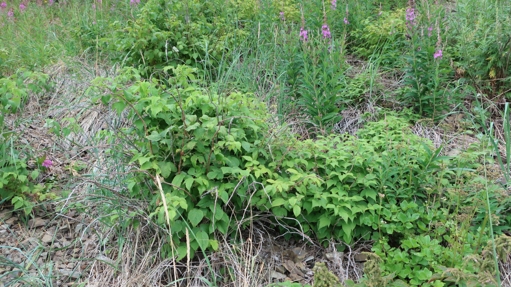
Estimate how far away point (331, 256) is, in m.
2.229
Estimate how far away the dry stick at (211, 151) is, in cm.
196.8
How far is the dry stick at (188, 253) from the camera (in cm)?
147.7
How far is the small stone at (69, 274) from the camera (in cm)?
216.4
